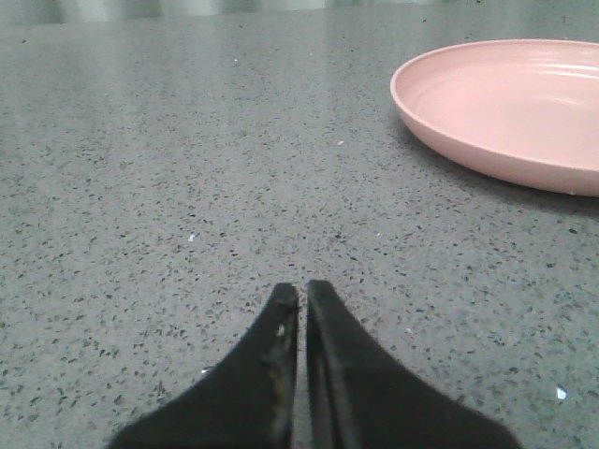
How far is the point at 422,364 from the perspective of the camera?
0.16 m

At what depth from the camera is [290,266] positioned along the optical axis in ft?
0.66

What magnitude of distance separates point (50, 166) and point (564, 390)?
0.928ft

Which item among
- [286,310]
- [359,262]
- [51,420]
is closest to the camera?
[286,310]

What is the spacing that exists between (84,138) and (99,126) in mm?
21

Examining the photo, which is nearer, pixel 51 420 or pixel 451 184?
pixel 51 420

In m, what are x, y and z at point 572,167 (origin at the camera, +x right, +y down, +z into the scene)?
(0.118, -0.016, 0.202)

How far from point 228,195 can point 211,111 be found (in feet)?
0.40

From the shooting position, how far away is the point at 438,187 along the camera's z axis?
9.75 inches

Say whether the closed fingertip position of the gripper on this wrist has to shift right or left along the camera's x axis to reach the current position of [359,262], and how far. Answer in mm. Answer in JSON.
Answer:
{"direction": "right", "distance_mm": 26}

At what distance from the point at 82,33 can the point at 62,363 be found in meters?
0.51

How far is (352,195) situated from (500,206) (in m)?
0.07

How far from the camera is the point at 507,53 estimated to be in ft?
1.17

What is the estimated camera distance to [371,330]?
17.0cm

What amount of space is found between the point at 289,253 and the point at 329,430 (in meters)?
0.14

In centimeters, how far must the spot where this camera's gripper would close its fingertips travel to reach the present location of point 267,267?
8.5

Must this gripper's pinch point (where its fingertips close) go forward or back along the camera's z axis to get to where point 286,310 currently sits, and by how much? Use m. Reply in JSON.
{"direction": "back", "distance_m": 0.021}

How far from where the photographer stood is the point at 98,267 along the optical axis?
8.01 inches

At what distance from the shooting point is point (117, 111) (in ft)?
1.16

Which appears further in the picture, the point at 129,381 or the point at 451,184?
the point at 451,184

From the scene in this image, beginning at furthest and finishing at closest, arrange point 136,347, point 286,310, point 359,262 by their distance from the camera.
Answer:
point 359,262 → point 136,347 → point 286,310

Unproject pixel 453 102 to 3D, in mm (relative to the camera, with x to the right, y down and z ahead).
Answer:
(109, -74, 330)

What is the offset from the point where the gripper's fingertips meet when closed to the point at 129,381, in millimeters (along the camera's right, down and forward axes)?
(-56, 25, 39)

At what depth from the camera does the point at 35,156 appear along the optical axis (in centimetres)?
29.3

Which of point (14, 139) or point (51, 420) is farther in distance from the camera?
point (14, 139)

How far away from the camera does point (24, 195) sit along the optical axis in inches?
10.08

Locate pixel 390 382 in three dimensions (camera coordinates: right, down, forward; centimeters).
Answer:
(1.3, 2.6, 6.8)
